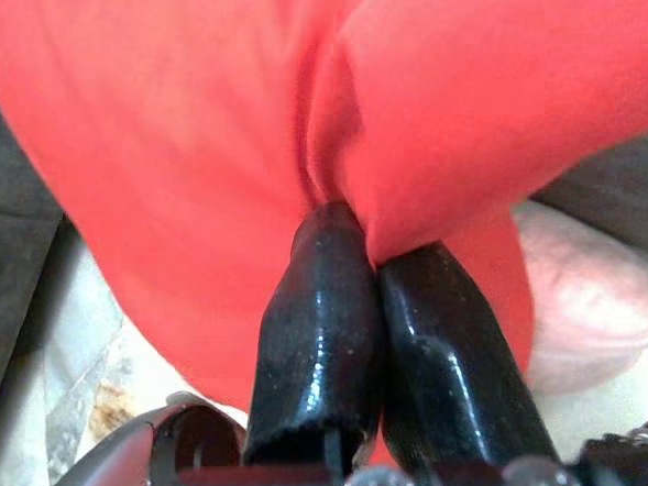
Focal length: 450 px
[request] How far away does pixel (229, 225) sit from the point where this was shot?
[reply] Looks like 11.9 centimetres.
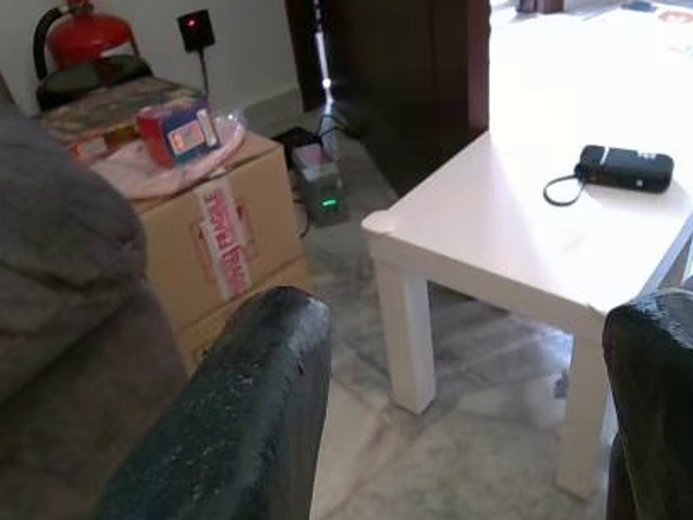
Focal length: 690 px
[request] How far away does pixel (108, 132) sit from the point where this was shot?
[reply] Looks like 92.4 centimetres.
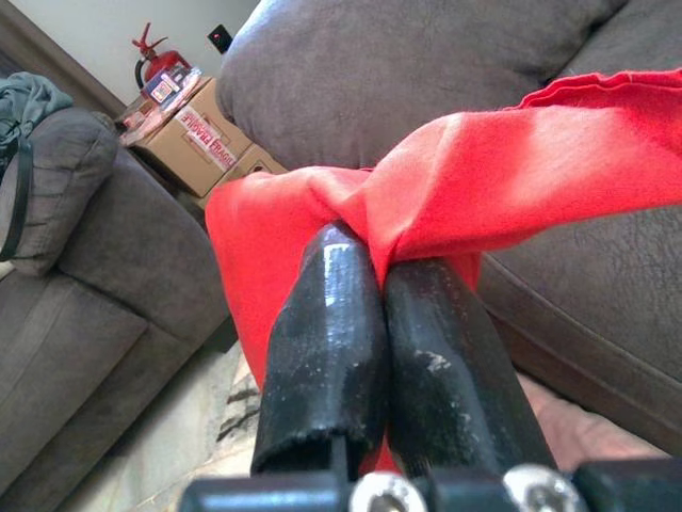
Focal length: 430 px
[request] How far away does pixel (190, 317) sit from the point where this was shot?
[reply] Looks like 93.6 centimetres.
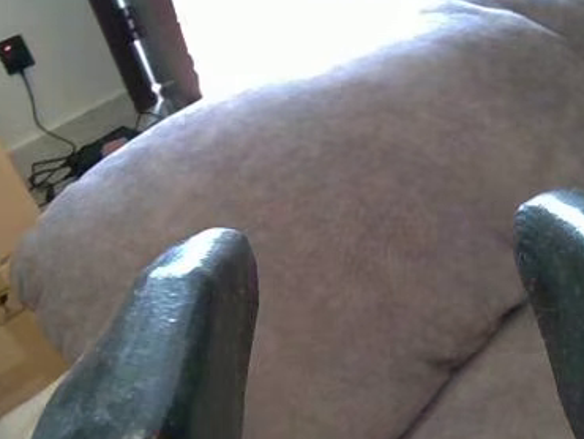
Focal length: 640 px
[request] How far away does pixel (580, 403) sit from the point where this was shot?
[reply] Looks like 8.1 centimetres.
